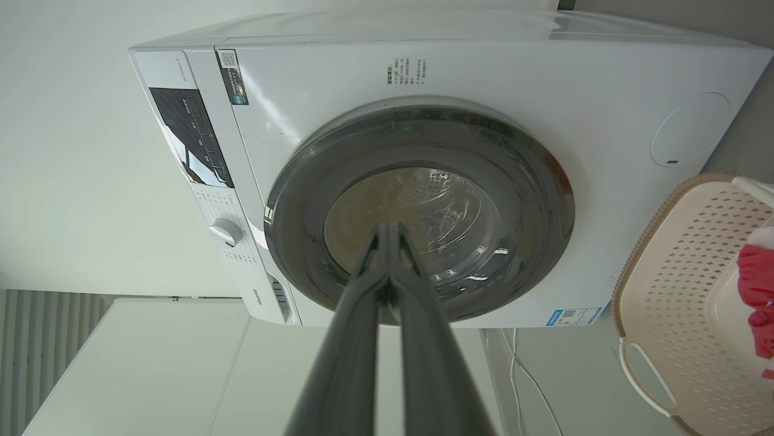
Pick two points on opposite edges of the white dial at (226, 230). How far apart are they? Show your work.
Actual size ≈ 5.3 cm
Endpoints: (214, 222), (239, 240)
Apparent size = √((239 - 214)² + (240 - 222)²) = 31 px
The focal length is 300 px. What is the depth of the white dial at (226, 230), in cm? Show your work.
Depth = focal length × actual size / apparent size = 300 × 5.3 / 31 = 51.3 cm
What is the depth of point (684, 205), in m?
0.385
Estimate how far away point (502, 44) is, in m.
0.343
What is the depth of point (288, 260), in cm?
51.8
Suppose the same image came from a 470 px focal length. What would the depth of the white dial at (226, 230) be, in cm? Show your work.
Depth = focal length × actual size / apparent size = 470 × 5.3 / 31 = 80.4 cm
